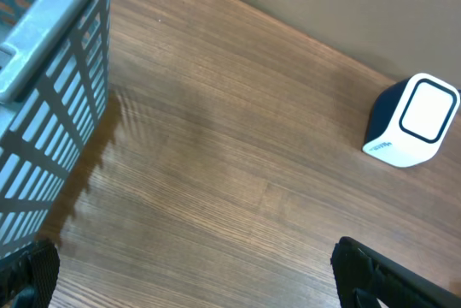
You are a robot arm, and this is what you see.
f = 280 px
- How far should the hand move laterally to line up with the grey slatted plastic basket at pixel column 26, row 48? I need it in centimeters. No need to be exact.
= left 7
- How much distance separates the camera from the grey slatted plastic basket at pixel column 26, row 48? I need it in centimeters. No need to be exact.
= 11
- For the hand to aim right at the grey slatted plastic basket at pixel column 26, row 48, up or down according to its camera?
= up
